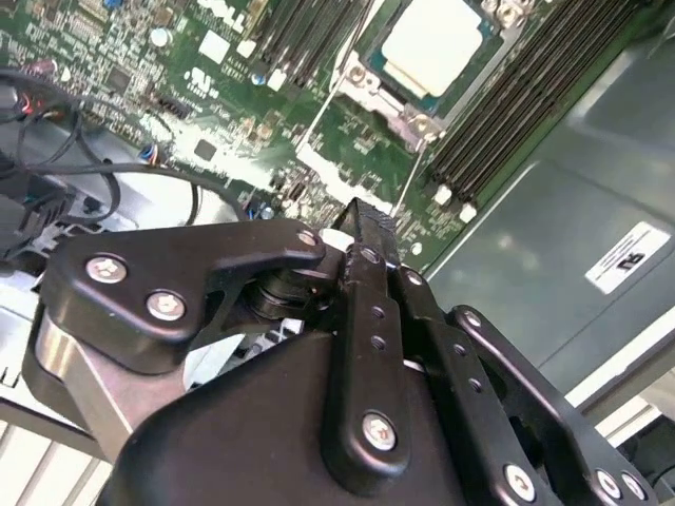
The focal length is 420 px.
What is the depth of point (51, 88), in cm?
22.8
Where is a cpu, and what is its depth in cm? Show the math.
Position in the image: (432, 43)
Edges: (399, 19), (464, 66)
Apparent size = sqrt((464 - 399)**2 + (66 - 19)**2) = 80 px
Actual size ~ 4.3 cm
Depth = focal length * actual size / apparent size = 420 * 4.3 / 80 = 22.6 cm
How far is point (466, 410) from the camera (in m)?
0.077
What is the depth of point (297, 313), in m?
0.115
